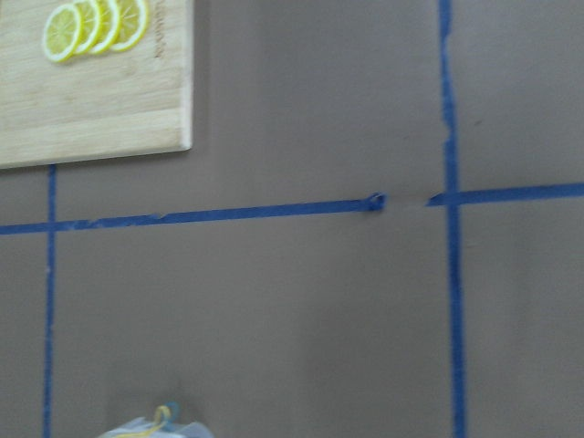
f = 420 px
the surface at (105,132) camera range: 42.2 centimetres
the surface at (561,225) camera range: 31.9 centimetres
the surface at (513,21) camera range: 33.6 centimetres
